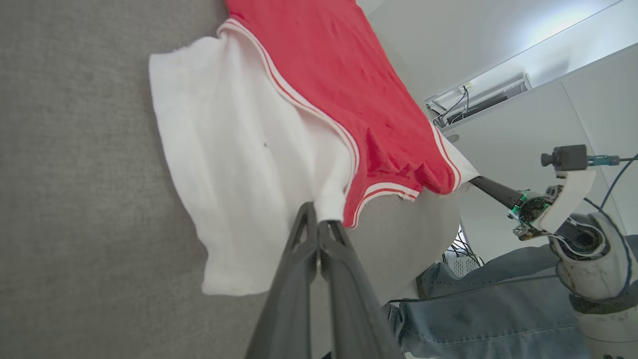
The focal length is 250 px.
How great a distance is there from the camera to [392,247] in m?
0.274

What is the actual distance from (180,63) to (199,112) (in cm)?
3.4

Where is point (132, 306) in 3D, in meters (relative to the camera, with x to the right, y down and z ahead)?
(-0.085, 0.062, 0.109)

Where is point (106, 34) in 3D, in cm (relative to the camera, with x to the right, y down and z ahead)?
(-11.1, -7.3, 12.4)

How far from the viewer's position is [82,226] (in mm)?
102

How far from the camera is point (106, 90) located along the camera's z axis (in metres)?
0.118

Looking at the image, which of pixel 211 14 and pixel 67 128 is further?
pixel 211 14

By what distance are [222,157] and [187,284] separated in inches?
2.71

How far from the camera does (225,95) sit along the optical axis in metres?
0.144

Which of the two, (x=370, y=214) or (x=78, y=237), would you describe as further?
(x=370, y=214)

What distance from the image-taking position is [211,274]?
133 mm

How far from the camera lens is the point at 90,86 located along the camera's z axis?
0.114 metres

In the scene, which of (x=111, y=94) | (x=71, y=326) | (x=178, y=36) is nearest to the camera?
(x=71, y=326)

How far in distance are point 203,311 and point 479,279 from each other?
68.1cm

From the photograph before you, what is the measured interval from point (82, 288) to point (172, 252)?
36mm

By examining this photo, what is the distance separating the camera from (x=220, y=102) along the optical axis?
0.143 meters

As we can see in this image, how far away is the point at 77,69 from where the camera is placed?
0.112 meters

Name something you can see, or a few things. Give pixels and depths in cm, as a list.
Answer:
- cloth (239, 150): 13.1 cm
